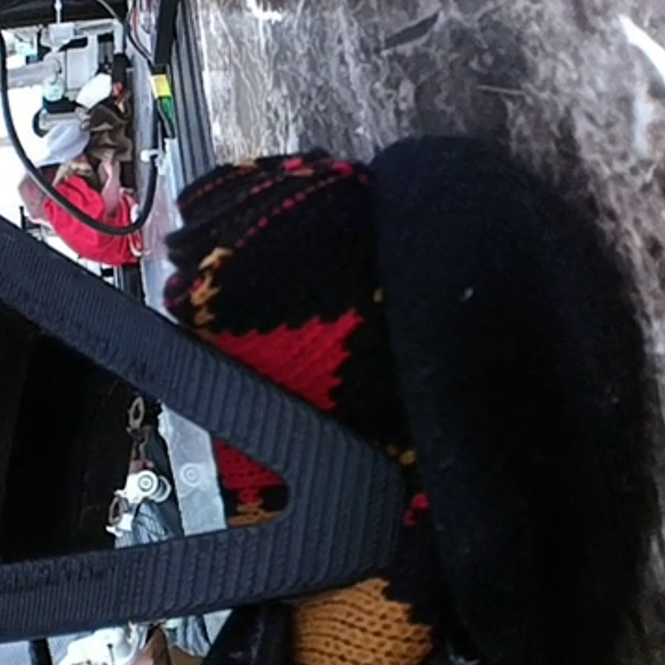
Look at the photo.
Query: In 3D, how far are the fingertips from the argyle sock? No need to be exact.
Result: roughly 4 centimeters
